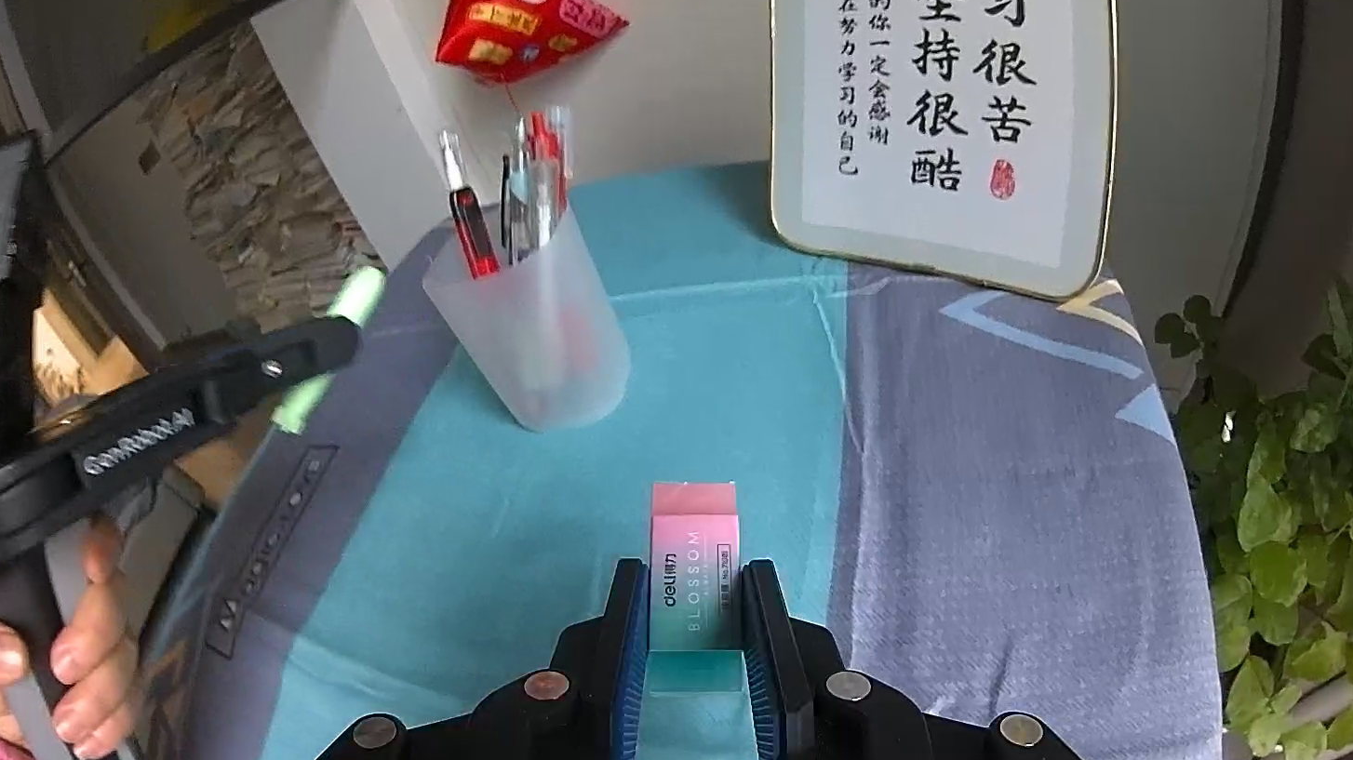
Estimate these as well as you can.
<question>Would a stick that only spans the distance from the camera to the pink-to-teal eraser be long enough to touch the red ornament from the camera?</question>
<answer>no</answer>
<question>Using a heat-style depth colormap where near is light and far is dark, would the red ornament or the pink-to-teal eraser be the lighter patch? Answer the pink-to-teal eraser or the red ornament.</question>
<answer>the pink-to-teal eraser</answer>
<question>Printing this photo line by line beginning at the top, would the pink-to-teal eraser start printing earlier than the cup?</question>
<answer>no</answer>
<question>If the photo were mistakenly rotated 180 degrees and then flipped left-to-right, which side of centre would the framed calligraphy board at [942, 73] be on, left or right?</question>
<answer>right</answer>
